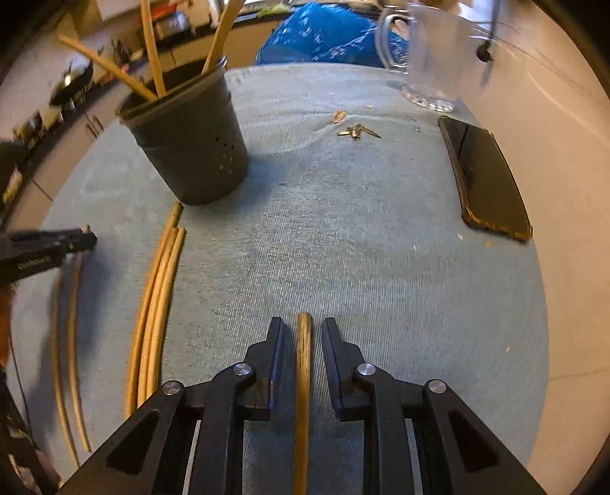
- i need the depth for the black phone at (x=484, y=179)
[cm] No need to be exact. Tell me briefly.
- The black phone at (x=484, y=179) has a depth from the camera of 15 cm.
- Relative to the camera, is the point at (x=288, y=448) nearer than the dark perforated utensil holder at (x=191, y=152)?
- Yes.
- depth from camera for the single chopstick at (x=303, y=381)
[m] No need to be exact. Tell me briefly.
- The single chopstick at (x=303, y=381) has a depth from the camera of 0.11 m.
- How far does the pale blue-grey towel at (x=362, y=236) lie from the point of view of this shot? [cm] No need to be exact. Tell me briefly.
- The pale blue-grey towel at (x=362, y=236) lies at roughly 15 cm from the camera.
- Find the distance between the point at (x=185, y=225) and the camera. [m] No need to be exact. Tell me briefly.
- The point at (x=185, y=225) has a depth from the camera of 0.17 m.
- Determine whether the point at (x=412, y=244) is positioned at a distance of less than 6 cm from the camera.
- No.
